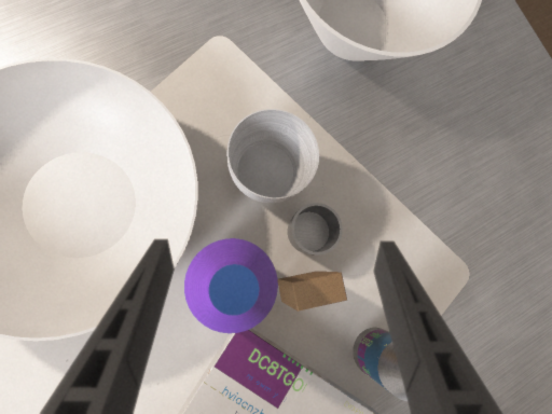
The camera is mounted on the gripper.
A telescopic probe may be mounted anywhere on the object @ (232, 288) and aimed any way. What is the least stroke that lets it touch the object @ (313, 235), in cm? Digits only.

4

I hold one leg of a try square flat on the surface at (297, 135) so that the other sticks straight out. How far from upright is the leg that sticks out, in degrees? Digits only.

83

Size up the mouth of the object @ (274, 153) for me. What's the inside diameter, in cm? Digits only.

9

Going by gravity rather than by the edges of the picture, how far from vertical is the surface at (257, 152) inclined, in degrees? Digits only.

89

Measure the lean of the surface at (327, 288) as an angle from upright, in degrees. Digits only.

90

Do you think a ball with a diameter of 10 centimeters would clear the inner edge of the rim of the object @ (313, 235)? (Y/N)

N

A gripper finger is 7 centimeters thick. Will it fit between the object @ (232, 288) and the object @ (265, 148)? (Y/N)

N

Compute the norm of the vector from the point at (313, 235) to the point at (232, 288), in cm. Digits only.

21

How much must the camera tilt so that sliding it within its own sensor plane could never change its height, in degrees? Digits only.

12

